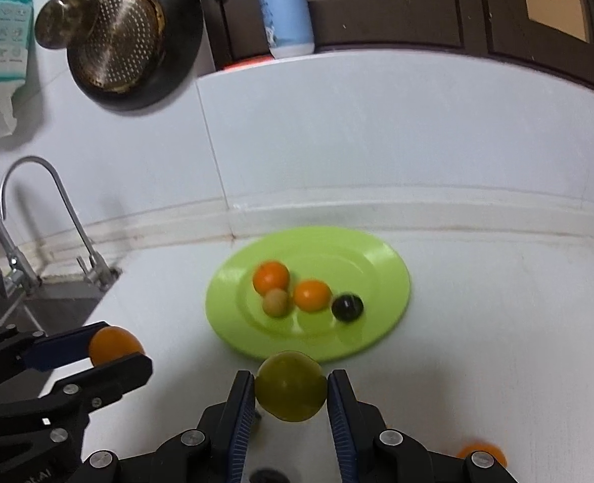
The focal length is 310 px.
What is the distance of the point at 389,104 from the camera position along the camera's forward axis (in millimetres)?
359

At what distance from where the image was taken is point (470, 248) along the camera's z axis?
376 millimetres

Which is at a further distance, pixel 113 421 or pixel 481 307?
pixel 481 307

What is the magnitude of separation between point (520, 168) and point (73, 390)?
523 mm

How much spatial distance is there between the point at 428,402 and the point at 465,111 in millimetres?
350

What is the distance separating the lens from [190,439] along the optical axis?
2.57 inches

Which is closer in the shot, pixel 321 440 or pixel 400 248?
pixel 321 440

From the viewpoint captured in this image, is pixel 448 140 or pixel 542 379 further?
pixel 448 140

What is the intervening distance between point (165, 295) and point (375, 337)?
0.903ft

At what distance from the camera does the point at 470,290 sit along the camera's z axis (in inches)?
12.17

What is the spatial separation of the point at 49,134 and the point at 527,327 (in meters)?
0.76

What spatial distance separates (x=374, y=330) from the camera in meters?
0.26

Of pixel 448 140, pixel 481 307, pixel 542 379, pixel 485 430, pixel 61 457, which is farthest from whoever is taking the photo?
pixel 448 140

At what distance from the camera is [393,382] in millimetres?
230

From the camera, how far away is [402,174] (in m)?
0.41

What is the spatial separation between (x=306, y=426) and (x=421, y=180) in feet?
1.13

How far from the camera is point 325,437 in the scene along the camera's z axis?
196mm

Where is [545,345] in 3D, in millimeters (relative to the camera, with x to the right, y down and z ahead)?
(251, 89, 225)

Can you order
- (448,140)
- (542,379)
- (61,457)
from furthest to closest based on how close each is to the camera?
(448,140) → (542,379) → (61,457)

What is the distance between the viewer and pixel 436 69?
1.052 ft

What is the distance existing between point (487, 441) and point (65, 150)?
27.48 inches

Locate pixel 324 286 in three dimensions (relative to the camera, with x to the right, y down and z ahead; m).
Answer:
(0.027, 0.043, 0.304)

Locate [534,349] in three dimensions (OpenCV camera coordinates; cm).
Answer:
(23.3, 9.2, 22.4)
